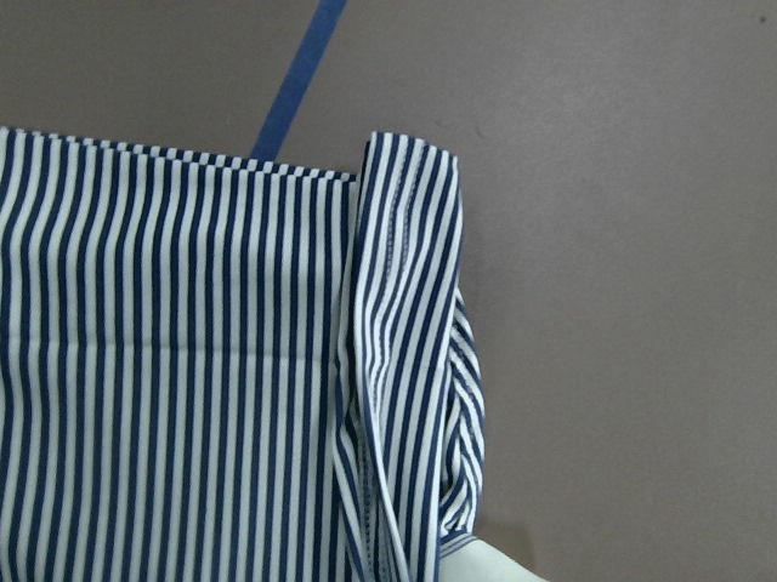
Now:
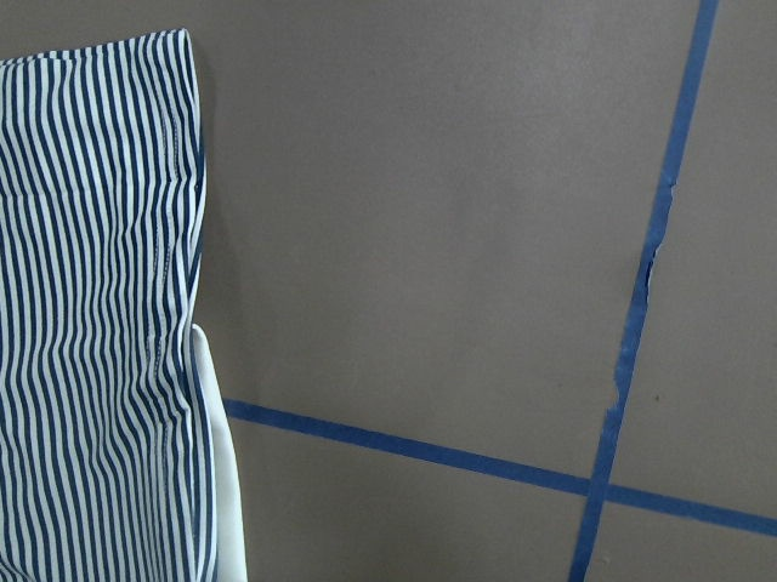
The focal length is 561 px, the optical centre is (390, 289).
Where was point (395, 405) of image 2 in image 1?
out of view
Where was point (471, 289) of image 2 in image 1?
out of view
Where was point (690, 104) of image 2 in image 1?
out of view
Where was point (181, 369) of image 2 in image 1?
out of view
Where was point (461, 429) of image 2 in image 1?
out of view
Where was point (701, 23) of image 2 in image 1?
out of view
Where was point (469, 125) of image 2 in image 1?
out of view
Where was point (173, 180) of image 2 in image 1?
moved
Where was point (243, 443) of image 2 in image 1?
out of view
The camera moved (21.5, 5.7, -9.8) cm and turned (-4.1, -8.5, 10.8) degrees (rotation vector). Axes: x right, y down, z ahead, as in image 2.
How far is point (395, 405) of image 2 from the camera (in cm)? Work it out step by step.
In image 1: out of view, so can't triangulate
Depth ≈ 31.2 cm
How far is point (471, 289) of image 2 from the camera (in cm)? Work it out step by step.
In image 1: out of view, so can't triangulate
Depth ≈ 31.4 cm
